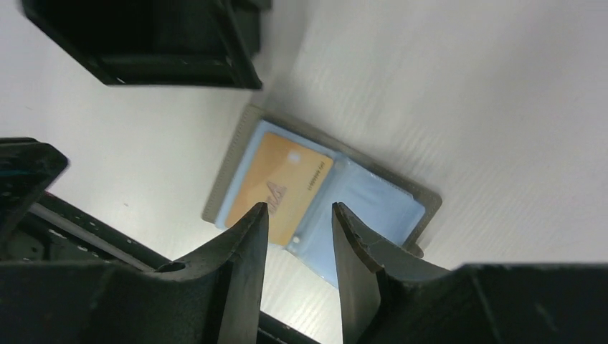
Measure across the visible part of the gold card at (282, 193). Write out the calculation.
True size ≈ 5.2 cm
Edges: (245, 176), (308, 206)
Size in the image = sqrt((308 - 245)^2 + (206 - 176)^2) = 70 px
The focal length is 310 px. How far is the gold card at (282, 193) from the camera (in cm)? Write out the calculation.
Depth = focal length * true size / size in the image = 310 * 5.2 / 70 = 23.0 cm
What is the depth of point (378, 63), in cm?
20.8
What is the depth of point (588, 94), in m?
0.19
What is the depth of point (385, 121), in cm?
21.8
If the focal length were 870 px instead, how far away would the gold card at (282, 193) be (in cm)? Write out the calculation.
Depth = focal length * true size / size in the image = 870 * 5.2 / 70 = 64.6 cm
